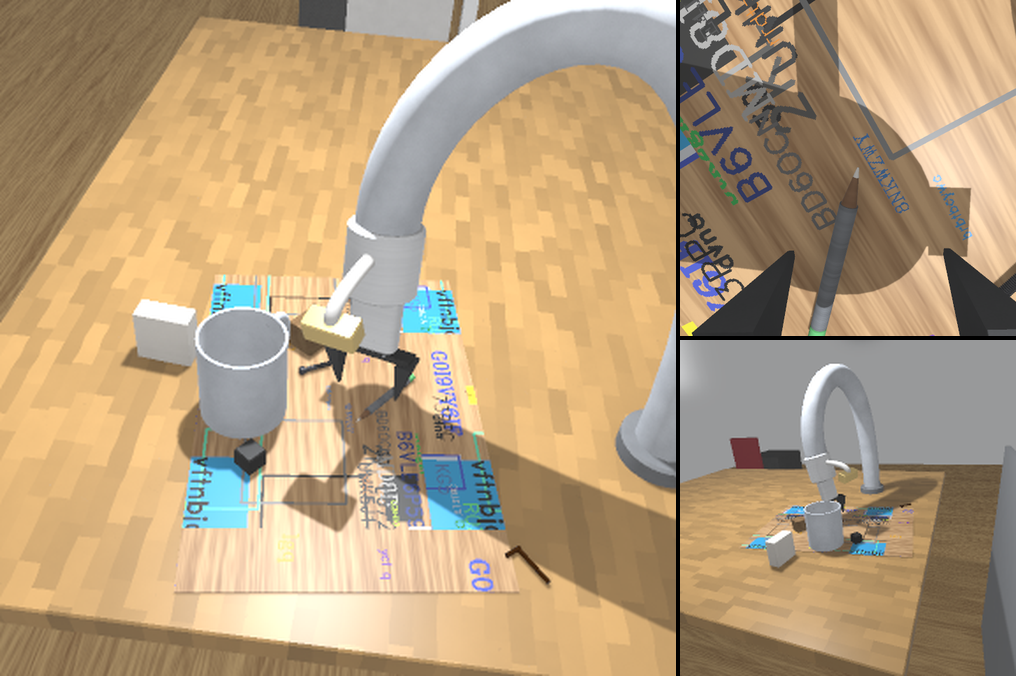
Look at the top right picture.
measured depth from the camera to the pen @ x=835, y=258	15 cm
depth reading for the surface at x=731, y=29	14 cm
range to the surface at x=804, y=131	14 cm
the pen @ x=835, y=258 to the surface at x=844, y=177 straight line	4 cm
